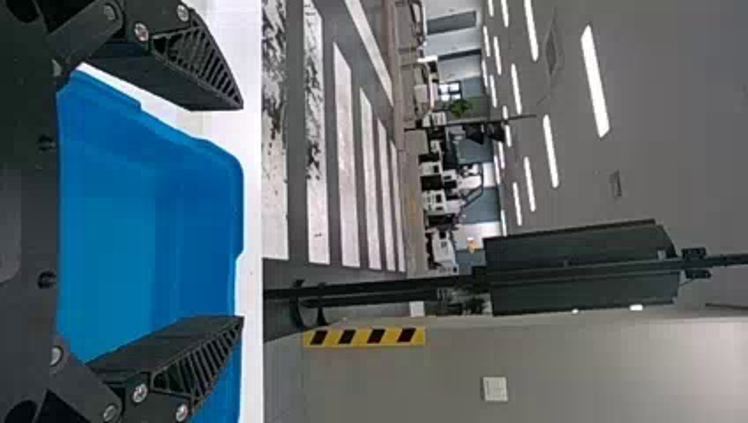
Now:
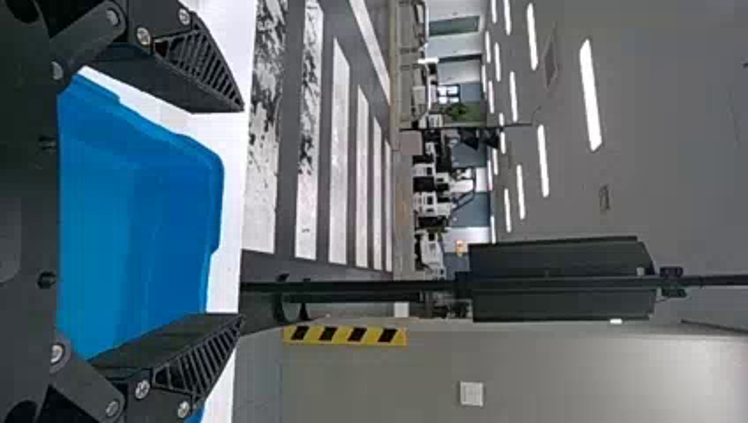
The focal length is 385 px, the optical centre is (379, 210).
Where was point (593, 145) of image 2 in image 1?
[601, 131]
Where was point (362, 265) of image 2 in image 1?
[376, 267]
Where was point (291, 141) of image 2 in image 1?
[298, 147]
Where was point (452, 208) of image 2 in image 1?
[461, 205]
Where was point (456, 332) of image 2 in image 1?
[474, 327]
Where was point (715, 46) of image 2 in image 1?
[722, 21]
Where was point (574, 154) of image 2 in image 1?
[582, 142]
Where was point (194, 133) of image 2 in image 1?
[214, 138]
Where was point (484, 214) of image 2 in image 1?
[493, 209]
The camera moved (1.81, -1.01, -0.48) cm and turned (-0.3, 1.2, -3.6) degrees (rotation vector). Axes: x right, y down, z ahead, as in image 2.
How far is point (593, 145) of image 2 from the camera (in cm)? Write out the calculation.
Same point in image 1: (601, 131)
Lens distortion: small
Without the rotation = (601, 131) rotated by (0.3, -1.2, 3.6) degrees = (595, 144)
Parallax in x = 595 - 593 = 2 px, too small to triangulate
Estimated depth ≈ 407.4 cm
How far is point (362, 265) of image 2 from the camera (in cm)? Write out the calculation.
Same point in image 1: (376, 267)
Lens distortion: small
Without the rotation = (376, 267) rotated by (0.3, -1.2, 3.6) degrees = (364, 264)
Parallax in x = 364 - 362 = 2 px, too small to triangulate
Estimated depth ≈ 461.3 cm
